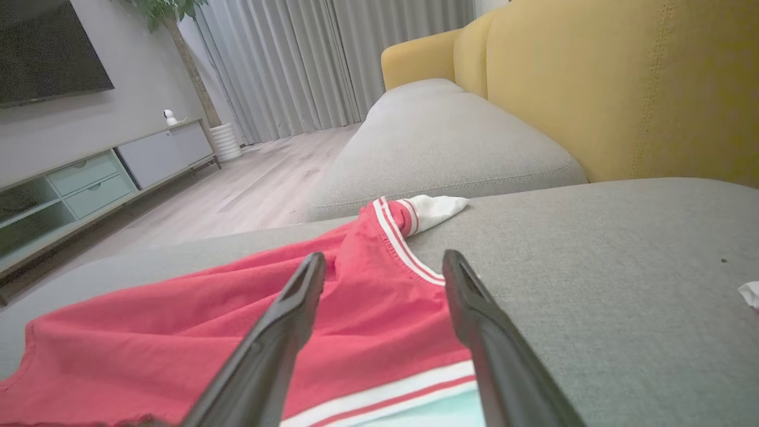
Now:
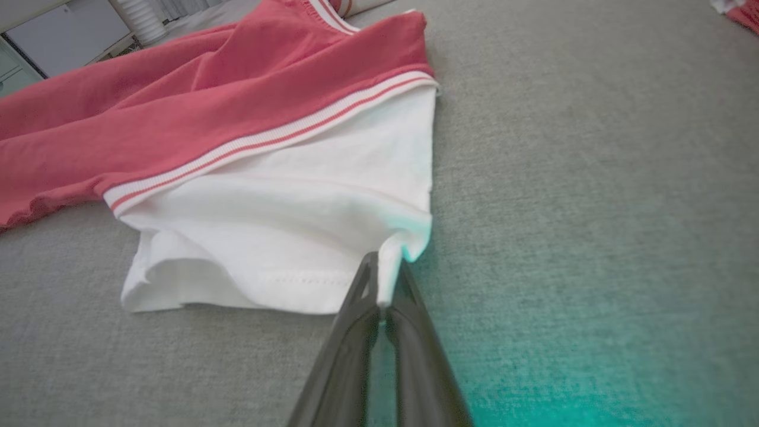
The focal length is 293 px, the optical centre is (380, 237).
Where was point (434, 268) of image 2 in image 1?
out of view
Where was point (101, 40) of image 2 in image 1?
[189, 157]
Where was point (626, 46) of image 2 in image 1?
[668, 345]
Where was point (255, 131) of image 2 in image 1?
[347, 387]
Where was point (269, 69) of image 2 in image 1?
[358, 312]
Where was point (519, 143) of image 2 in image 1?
out of view
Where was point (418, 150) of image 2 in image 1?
out of view
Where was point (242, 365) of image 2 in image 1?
out of view
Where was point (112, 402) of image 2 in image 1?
out of view
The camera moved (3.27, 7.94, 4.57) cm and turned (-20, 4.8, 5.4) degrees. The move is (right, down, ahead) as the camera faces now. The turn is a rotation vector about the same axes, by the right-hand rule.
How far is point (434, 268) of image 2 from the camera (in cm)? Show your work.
In image 1: out of view, so can't triangulate
Depth ≈ 9.6 cm
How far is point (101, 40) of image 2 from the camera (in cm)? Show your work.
In image 1: (189, 157)
Lens distortion: too large to triangulate
Depth ≈ 190.8 cm
